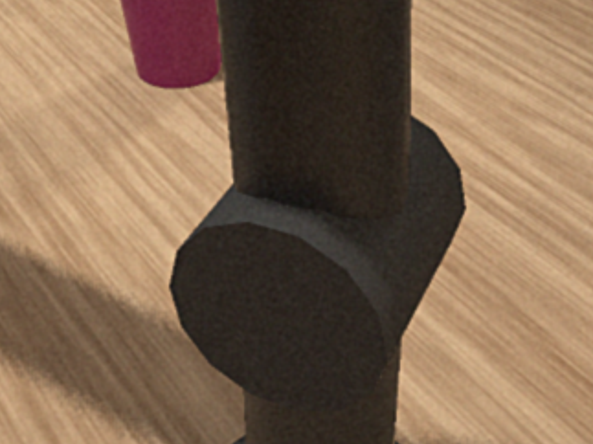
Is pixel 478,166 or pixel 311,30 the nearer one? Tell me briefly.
It looks like pixel 311,30 is nearer.

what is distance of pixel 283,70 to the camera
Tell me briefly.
Maybe 27.3 centimetres.

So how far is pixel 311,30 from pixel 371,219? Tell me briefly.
Roughly 6.2 centimetres.

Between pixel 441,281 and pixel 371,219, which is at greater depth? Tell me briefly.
I'd go with pixel 441,281.

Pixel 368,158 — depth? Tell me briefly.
29.2 centimetres or so.

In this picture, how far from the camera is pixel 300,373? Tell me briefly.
31.9 centimetres.

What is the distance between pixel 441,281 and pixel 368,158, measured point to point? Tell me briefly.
My estimate is 27.5 centimetres.

